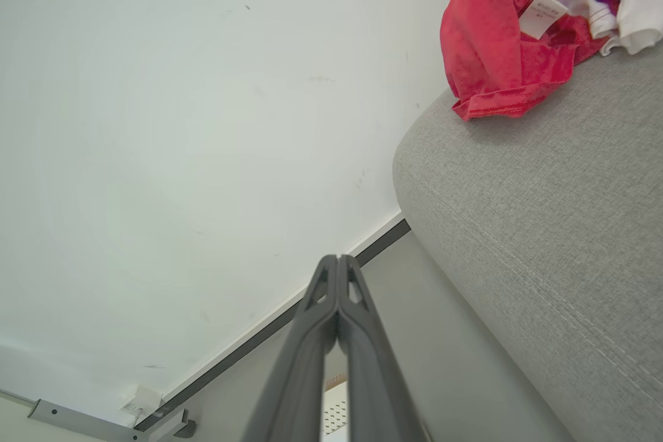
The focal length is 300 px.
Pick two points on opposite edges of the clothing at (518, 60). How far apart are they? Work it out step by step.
Real span ≈ 11.3 cm
Opposite edges: (444, 60), (583, 60)
Span in pixels = 583 − 444 = 139 px
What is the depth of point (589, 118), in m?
0.204
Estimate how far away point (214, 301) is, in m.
0.824
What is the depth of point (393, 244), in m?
0.827
